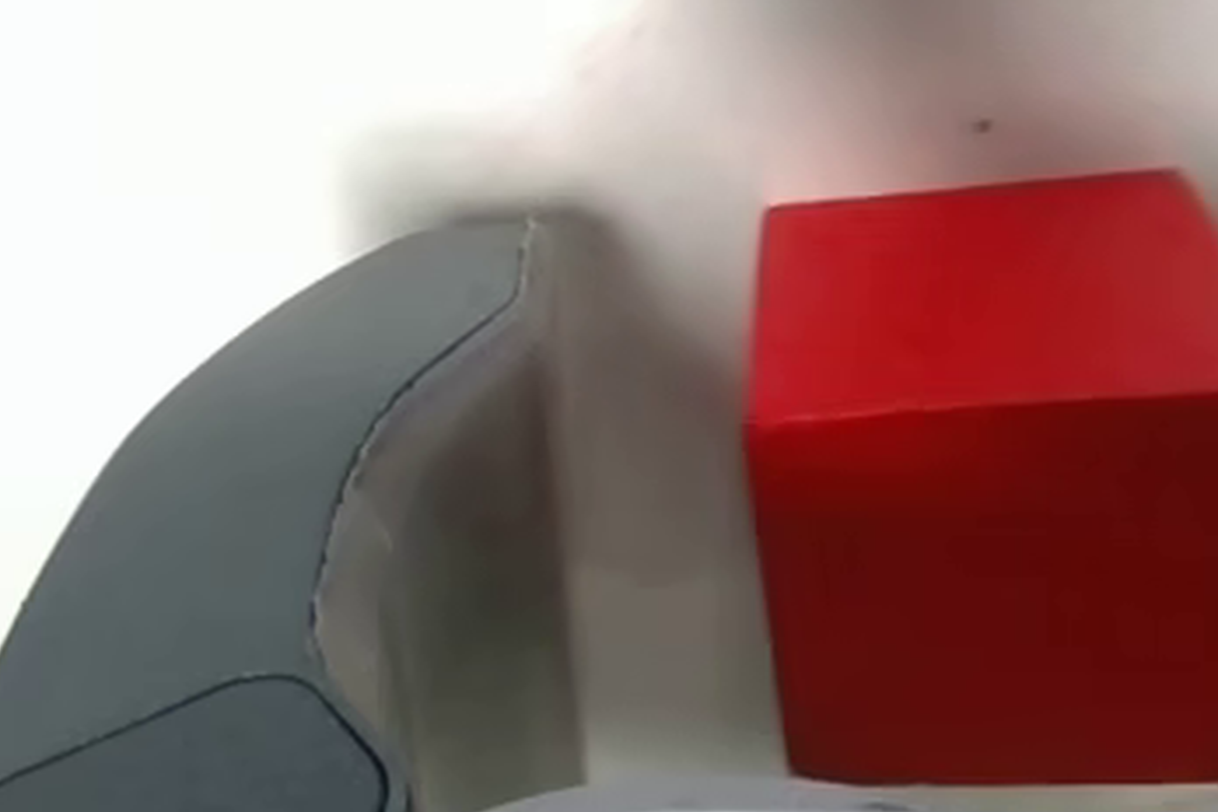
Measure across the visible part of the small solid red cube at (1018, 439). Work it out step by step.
Physical size ≈ 5.5 cm
Edge pixels: (1018, 183), (1018, 782)
Size in the image = 782 - 183 = 599 px
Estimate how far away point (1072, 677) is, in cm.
11.2
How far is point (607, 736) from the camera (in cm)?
18.0
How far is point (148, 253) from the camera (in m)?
0.153
